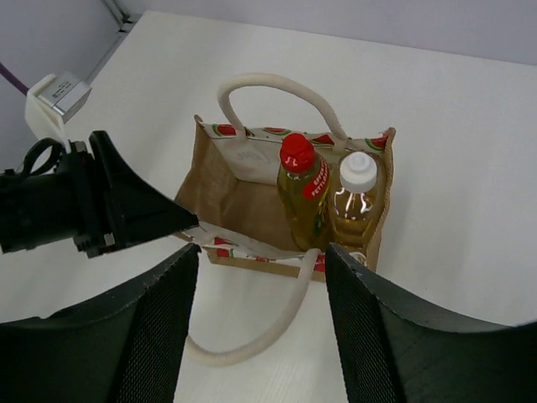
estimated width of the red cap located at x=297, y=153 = 2.9 cm
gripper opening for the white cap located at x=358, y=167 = 3.0 cm
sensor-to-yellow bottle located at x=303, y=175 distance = 28.7 cm
